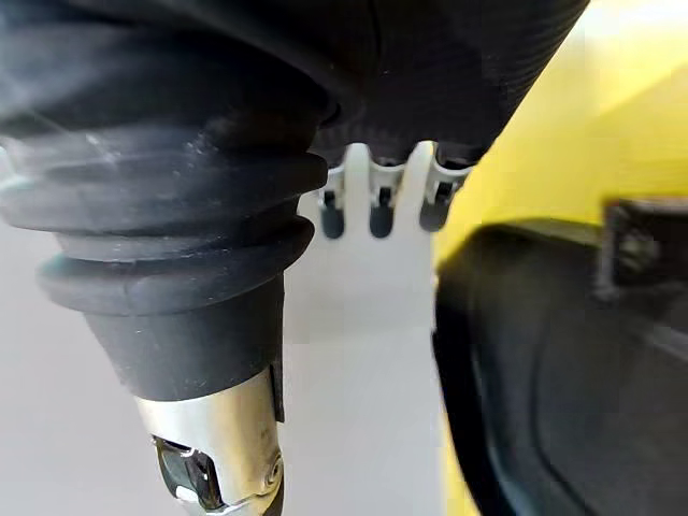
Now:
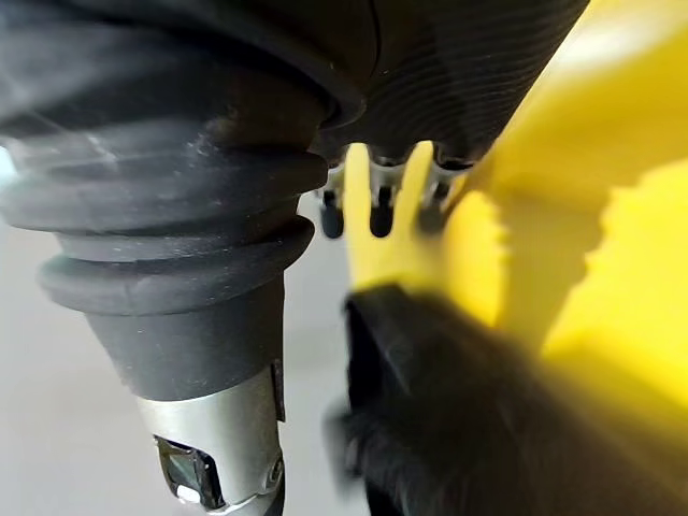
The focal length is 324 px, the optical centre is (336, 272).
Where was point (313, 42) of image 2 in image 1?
on the gripper
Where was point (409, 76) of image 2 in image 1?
on the gripper
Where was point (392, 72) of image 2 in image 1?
on the gripper
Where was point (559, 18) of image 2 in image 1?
on the gripper
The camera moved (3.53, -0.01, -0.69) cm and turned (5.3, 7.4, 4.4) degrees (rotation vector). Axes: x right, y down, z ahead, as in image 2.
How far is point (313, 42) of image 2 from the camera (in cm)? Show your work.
Same point in image 1: it moves with the camera, so can't triangulate
Depth by eye ≈ 4.5 cm
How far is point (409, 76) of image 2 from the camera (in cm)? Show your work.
Same point in image 1: it moves with the camera, so can't triangulate
Depth by eye ≈ 7.1 cm
